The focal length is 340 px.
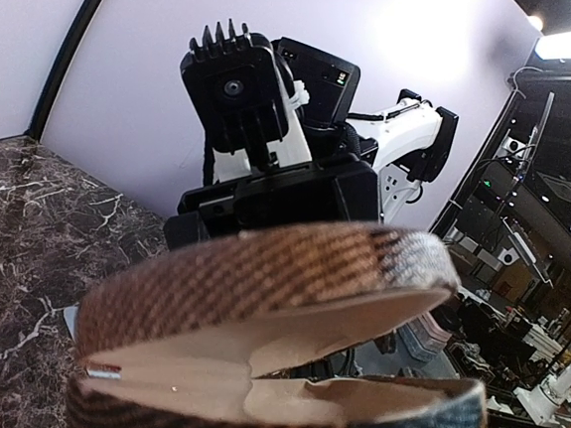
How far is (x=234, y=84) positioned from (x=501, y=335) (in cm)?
384.7

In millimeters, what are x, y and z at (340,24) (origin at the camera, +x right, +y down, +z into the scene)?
(118, -410, 655)

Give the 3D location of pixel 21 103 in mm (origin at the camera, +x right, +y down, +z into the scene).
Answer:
(-608, -251, 592)

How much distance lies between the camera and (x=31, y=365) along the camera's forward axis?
0.248 metres

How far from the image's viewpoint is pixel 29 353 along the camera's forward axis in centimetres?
25.9

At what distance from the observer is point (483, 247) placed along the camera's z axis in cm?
80.2

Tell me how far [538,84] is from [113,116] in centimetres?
99.8

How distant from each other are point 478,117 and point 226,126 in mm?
792

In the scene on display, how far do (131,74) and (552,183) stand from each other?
5.957 m

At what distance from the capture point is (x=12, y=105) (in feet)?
1.844

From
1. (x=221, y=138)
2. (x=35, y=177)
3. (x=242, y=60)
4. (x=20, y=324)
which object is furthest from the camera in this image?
(x=35, y=177)

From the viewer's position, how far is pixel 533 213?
4.637 m

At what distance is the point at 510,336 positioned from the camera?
295.2 cm

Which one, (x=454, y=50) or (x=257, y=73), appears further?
(x=454, y=50)

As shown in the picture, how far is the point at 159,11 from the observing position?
643mm

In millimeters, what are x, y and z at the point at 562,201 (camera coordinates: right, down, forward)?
(4679, -203, 4441)

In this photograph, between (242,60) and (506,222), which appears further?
(506,222)

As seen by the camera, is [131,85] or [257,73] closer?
[257,73]

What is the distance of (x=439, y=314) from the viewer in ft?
2.449

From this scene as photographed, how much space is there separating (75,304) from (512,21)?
3.507ft

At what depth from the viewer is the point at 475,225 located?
31.12 inches

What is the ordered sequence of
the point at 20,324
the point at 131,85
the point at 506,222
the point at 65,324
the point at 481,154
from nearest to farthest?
the point at 20,324 → the point at 65,324 → the point at 506,222 → the point at 131,85 → the point at 481,154

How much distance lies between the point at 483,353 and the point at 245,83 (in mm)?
3869
